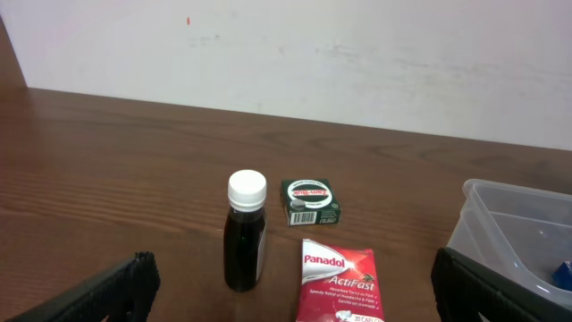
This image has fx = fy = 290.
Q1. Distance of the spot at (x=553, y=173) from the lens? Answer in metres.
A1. 0.526

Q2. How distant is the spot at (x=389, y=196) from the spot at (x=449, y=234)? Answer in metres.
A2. 0.090

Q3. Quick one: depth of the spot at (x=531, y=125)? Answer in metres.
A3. 0.586

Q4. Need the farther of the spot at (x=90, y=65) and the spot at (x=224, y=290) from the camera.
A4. spot at (x=90, y=65)

